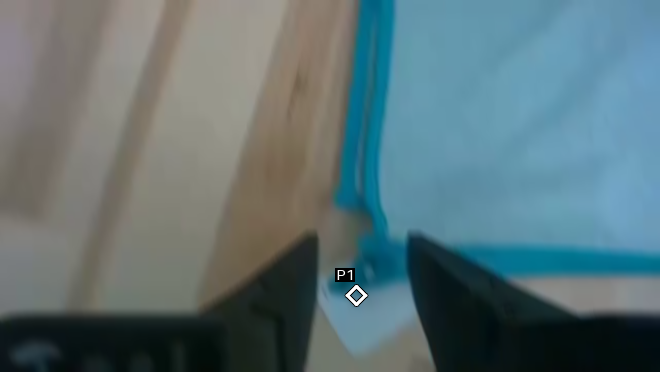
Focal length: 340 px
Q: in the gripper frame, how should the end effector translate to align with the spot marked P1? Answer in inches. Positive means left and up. (+0.0, -1.2)
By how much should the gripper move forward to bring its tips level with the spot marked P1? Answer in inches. 0.6
